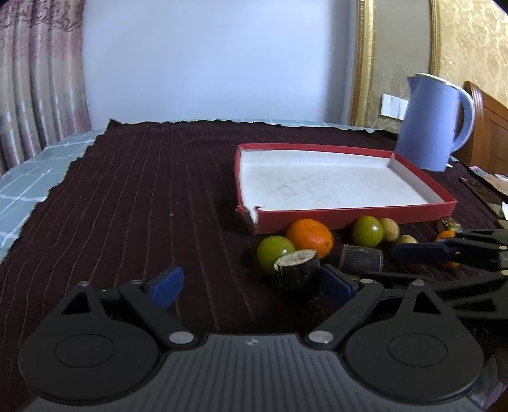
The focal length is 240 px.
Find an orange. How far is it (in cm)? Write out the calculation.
Pixel: (305, 234)
Endpoints: (288, 228), (333, 245)
Apparent size = sqrt((333 - 288)**2 + (245 - 228)**2) = 48 px
Actual size ~ 4.4 cm
Depth = focal length * actual size / apparent size = 240 * 4.4 / 48 = 22.0 cm
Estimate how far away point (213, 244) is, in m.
0.226
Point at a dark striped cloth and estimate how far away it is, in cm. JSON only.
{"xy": [147, 201], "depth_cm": 28.6}
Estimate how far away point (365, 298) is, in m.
0.078
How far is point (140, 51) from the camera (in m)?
0.769
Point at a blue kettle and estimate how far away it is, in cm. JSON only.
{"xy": [427, 140], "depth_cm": 41.5}
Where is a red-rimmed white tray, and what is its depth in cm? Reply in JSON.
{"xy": [284, 183], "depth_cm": 33.5}
